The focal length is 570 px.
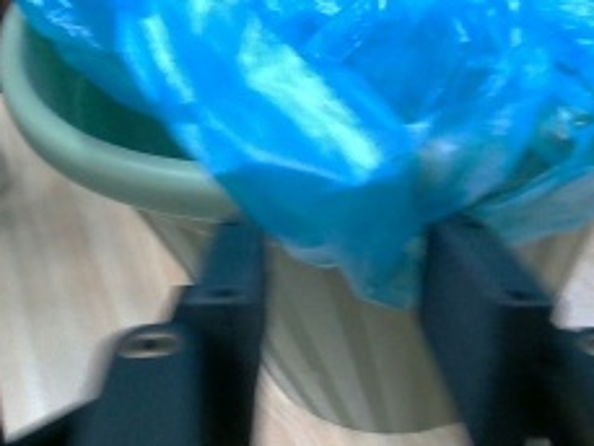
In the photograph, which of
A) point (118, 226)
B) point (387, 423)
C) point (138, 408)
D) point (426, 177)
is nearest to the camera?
point (138, 408)

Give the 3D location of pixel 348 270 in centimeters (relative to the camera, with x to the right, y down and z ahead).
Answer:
(1.0, 0.9, 11.1)

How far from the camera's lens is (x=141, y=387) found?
6.5 cm

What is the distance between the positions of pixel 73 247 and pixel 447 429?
270mm

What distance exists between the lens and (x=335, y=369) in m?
0.209

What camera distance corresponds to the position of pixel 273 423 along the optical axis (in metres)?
0.279

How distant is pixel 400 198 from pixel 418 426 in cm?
19.1

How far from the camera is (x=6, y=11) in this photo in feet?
0.913

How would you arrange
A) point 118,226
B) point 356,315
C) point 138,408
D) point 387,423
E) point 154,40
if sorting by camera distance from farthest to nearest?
1. point 118,226
2. point 387,423
3. point 356,315
4. point 154,40
5. point 138,408

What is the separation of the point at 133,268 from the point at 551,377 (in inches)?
12.65

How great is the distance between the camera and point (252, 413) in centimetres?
8.5

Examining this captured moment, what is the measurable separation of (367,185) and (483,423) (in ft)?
0.131

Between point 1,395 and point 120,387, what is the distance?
0.307 meters

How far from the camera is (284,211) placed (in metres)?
0.097

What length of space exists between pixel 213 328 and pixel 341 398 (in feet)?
0.551

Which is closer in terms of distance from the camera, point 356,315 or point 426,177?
point 426,177

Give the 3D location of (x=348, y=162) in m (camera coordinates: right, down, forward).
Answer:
(0.008, -0.010, 0.090)

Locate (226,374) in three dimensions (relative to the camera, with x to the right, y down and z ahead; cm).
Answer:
(-1.0, 2.2, 8.1)

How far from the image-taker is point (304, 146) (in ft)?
0.301

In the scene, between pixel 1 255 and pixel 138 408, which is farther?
pixel 1 255

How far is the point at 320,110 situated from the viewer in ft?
0.306

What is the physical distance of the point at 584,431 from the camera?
6.5cm

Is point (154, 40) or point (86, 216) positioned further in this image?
point (86, 216)
